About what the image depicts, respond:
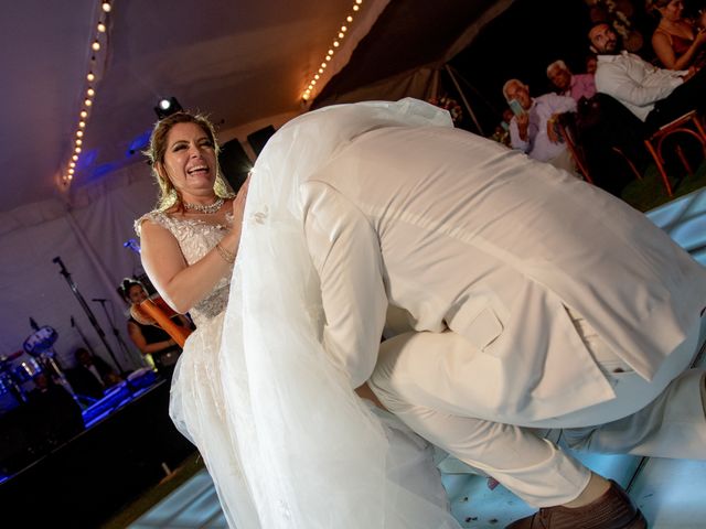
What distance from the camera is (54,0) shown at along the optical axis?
3.92 meters

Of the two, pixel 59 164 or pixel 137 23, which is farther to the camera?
pixel 59 164

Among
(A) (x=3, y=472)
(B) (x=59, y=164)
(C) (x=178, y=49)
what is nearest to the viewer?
(A) (x=3, y=472)

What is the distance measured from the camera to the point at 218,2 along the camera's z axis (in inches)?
200

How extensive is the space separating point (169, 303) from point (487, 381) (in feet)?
4.19

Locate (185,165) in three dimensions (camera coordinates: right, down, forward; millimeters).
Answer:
(-647, -382, 2322)

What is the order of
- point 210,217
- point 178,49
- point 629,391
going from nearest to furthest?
point 629,391, point 210,217, point 178,49

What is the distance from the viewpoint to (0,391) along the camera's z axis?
20.5 feet

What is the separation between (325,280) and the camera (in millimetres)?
1283

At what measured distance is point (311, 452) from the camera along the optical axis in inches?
54.2

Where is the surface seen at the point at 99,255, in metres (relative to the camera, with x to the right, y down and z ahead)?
(-3.31, -0.12, 7.84)

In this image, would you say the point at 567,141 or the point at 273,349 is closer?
the point at 273,349

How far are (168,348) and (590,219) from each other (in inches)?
216

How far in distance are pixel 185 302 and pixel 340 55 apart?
6097mm

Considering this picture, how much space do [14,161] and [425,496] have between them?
5.88 m

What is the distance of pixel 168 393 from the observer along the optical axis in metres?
4.69

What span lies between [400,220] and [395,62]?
27.2 feet

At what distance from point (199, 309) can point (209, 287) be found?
188 millimetres

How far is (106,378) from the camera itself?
753 cm

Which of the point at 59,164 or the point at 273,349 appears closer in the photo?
the point at 273,349

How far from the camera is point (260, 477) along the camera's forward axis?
4.77 feet

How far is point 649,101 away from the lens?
182 inches

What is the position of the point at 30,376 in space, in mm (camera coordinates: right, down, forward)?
(-3638, 1262, 6762)
